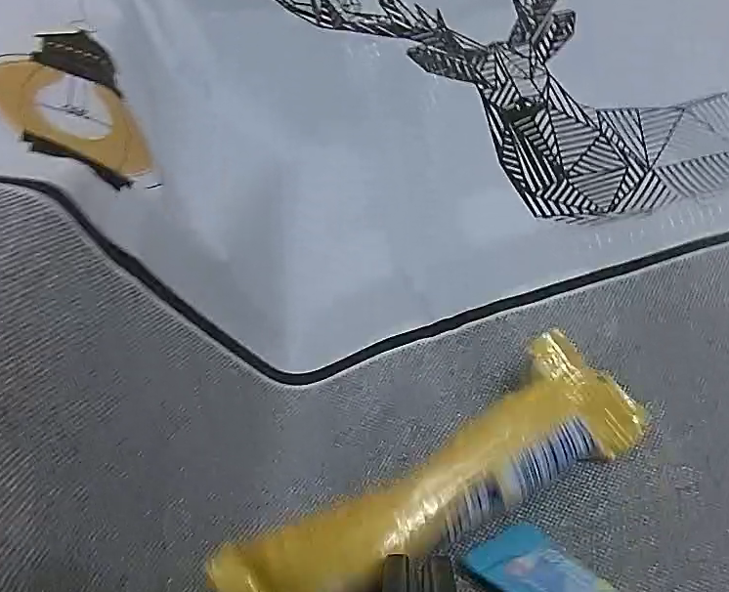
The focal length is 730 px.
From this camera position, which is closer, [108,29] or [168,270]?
[168,270]

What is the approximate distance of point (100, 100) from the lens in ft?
0.672

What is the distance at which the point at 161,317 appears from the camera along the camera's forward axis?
0.190 meters

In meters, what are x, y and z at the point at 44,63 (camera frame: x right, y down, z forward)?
(-0.097, -0.073, 0.198)

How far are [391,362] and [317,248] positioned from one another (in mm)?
66

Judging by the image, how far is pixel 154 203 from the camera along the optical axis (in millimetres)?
200

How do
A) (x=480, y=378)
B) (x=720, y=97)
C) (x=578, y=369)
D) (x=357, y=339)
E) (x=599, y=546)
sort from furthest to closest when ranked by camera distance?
1. (x=720, y=97)
2. (x=357, y=339)
3. (x=480, y=378)
4. (x=578, y=369)
5. (x=599, y=546)

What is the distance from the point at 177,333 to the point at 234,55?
0.186 metres

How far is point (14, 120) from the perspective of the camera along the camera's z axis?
0.170 meters

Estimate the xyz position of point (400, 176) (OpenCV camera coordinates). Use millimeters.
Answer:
(14, -50, 302)

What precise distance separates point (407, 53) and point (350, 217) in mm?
90

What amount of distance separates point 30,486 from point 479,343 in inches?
6.00

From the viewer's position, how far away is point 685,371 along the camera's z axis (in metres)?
0.206

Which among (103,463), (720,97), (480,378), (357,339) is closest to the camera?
(103,463)

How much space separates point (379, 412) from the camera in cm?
22.9

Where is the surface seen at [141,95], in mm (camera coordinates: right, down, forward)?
(-77, -70, 235)

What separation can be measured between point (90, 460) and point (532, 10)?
0.279 m

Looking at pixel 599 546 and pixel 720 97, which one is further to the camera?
pixel 720 97

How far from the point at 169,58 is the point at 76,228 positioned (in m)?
0.159

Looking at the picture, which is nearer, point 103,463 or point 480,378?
point 103,463

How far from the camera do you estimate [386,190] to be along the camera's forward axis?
29.9 cm

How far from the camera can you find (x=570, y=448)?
183 mm

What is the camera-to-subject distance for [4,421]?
0.409 ft
